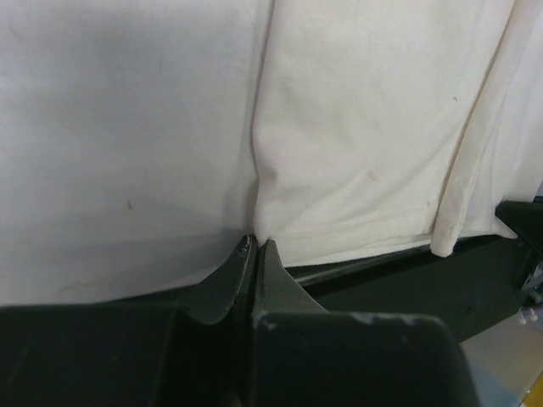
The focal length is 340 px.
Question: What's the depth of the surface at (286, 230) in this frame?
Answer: 15.8 centimeters.

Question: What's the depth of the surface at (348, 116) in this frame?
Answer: 14.7 centimeters.

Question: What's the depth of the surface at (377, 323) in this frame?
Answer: 3.3 centimeters.

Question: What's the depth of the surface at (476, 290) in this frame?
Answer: 31.7 centimeters.

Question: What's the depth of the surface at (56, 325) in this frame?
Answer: 3.3 centimeters.

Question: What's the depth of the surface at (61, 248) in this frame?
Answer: 11.1 centimeters.

